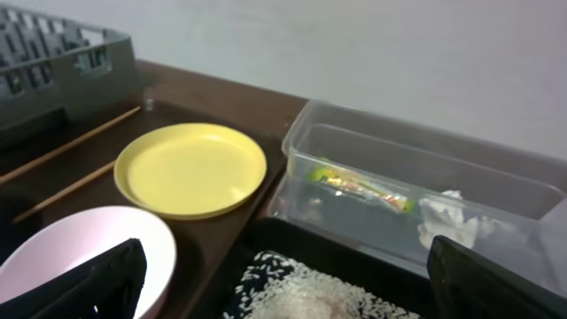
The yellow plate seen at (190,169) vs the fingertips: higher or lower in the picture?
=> In the picture, the yellow plate seen at (190,169) appears higher than the fingertips.
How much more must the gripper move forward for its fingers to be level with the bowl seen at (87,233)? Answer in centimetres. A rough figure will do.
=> Approx. 13 cm.
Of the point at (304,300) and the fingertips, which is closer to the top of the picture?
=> The fingertips are closer to the top edge than the point at (304,300).
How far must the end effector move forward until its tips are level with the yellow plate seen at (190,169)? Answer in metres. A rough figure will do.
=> I'd say 0.27 m.
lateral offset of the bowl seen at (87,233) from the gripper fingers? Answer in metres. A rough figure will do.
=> Roughly 0.17 m to the left.
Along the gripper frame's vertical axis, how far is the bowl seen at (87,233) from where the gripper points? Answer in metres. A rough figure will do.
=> The up/down offset of the bowl seen at (87,233) from the tool axis, in gripper coordinates, is 0.10 m down.
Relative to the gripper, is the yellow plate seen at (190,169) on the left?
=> Yes.
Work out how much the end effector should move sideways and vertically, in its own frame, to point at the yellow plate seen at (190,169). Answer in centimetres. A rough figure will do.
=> The gripper should go 12 cm to the left and 10 cm down.
